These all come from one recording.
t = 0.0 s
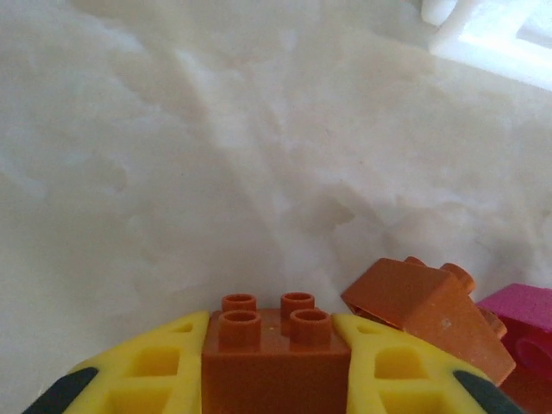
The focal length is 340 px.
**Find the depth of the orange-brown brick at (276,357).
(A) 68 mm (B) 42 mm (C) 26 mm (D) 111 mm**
A

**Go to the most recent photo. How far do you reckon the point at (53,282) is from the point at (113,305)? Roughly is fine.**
16 mm.

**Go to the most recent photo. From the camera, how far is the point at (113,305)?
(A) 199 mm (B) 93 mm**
B

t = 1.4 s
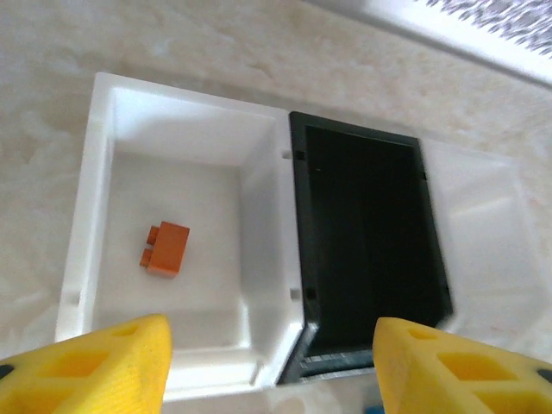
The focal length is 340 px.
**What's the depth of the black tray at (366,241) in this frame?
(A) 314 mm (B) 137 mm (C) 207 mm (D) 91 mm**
A

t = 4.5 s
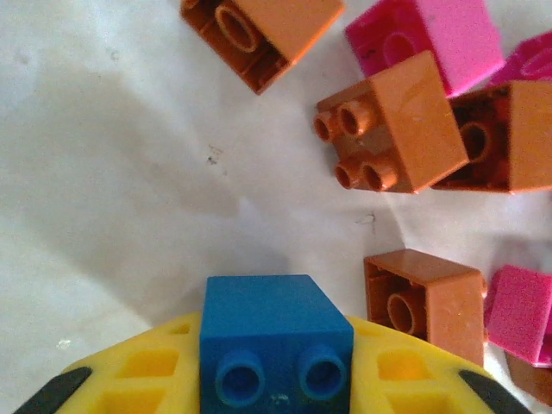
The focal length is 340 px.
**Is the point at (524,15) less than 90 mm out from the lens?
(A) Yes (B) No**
B

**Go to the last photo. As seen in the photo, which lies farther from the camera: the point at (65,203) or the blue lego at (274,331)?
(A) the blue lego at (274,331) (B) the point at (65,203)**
B

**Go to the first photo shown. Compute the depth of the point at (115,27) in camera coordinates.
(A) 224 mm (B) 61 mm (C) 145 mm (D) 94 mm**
D

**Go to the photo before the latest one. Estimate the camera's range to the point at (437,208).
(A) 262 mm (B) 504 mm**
A

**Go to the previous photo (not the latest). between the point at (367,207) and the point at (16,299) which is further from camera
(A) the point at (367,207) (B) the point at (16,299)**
A

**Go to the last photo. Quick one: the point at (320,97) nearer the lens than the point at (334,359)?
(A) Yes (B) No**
B

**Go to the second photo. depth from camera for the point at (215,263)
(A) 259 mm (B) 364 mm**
A

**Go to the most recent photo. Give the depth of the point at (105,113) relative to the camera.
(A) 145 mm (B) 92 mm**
B

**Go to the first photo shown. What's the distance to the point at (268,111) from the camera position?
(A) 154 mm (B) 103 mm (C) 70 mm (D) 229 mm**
B

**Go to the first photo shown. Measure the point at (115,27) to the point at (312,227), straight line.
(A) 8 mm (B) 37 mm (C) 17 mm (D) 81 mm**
D

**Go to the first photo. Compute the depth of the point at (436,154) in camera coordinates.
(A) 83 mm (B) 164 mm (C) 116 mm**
C

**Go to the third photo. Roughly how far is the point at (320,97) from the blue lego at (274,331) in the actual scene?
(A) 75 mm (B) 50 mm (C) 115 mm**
A

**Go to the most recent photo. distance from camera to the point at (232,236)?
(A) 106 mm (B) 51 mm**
A

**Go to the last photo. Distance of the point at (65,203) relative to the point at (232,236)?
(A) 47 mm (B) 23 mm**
A

